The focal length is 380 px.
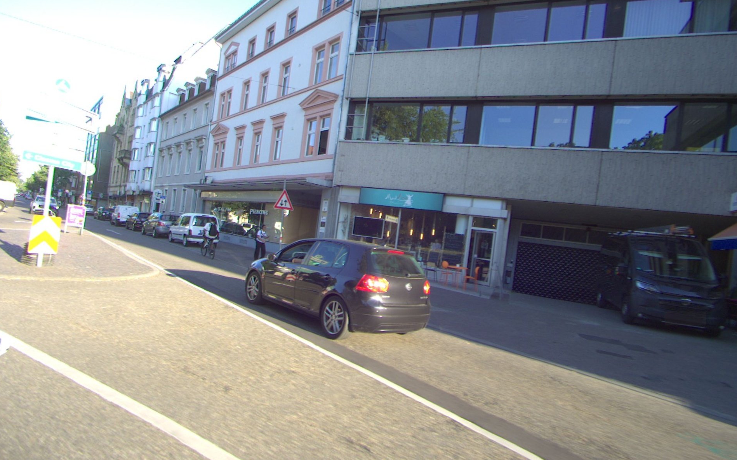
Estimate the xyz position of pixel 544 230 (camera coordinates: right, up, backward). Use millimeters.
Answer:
(7953, -13, -17307)

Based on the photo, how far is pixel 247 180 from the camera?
1003 inches

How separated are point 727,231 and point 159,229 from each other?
27.3m

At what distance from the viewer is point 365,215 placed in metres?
19.0

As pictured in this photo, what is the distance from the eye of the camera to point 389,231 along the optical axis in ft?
56.7

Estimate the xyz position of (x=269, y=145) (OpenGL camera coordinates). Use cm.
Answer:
(-611, 504, -2384)

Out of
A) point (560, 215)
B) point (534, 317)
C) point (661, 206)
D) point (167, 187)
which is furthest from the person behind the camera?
point (167, 187)

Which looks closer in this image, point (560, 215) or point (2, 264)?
point (2, 264)

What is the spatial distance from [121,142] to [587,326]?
2630 inches

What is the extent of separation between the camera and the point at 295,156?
70.3 ft

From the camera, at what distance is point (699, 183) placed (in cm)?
1282

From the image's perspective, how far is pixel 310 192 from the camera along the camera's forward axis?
68.9 ft

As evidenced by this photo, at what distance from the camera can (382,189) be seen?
55.3 feet

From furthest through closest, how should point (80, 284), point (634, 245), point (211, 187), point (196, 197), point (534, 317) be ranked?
point (196, 197) > point (211, 187) > point (634, 245) > point (534, 317) > point (80, 284)

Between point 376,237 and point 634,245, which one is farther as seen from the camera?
point 376,237

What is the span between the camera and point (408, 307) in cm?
537

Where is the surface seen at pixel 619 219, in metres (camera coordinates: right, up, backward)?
(9.97, 0.39, -15.21)

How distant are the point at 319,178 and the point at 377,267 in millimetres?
14571

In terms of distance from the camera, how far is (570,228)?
16905 mm

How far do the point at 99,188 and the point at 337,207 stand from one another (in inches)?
3192

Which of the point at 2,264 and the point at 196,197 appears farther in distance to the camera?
the point at 196,197

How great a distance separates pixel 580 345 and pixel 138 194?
4743 centimetres

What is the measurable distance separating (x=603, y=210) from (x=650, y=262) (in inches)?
141
